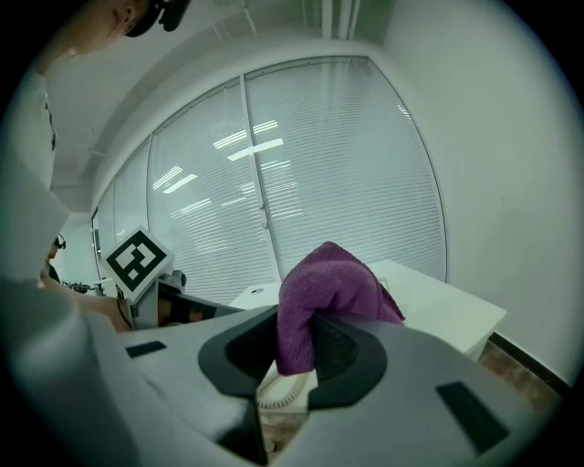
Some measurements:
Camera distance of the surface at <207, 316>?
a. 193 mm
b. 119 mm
b

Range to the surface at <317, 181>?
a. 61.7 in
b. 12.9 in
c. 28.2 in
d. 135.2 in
c

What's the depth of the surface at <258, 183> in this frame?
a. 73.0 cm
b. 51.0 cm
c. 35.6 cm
a

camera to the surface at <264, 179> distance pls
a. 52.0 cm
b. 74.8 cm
b

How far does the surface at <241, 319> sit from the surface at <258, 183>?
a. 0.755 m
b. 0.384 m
a

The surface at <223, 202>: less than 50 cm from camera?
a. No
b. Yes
a

